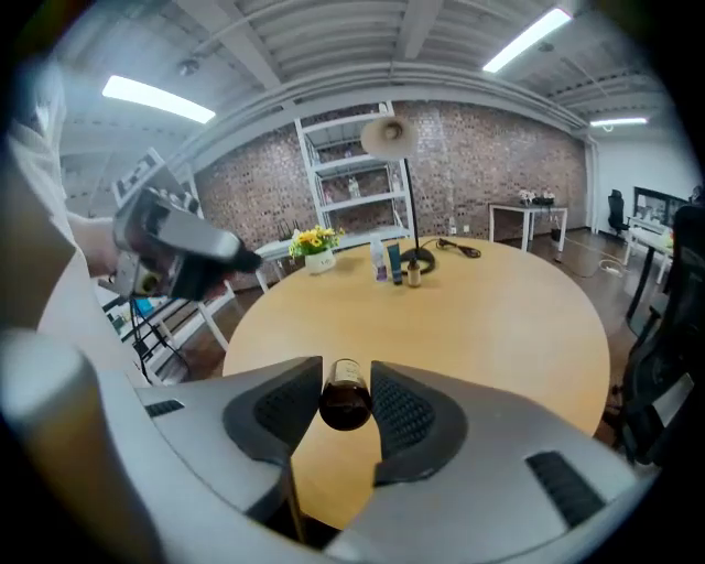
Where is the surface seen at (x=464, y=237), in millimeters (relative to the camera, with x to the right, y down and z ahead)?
(1845, -623, 2312)

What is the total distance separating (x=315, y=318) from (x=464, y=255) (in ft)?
1.811

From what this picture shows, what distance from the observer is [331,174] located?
2.038 metres

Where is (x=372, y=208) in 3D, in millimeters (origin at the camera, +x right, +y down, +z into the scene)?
(343, -966, 2266)

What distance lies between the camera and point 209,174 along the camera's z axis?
6.779ft

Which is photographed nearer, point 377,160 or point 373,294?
point 373,294

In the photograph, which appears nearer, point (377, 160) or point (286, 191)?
point (377, 160)

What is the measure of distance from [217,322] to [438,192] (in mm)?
3820

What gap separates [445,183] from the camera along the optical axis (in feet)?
6.699

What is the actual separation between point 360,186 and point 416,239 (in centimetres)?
190.9

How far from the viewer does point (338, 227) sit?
2391 mm

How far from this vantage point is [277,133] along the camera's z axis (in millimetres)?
1865

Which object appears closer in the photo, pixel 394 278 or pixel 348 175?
pixel 394 278

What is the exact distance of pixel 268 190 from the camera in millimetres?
2204

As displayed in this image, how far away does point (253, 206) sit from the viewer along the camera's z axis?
2.299m

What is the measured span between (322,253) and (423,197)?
2.176m

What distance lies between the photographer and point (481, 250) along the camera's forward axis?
53.0 cm

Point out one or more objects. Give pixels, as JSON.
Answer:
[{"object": "small bottle", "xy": [346, 404]}]
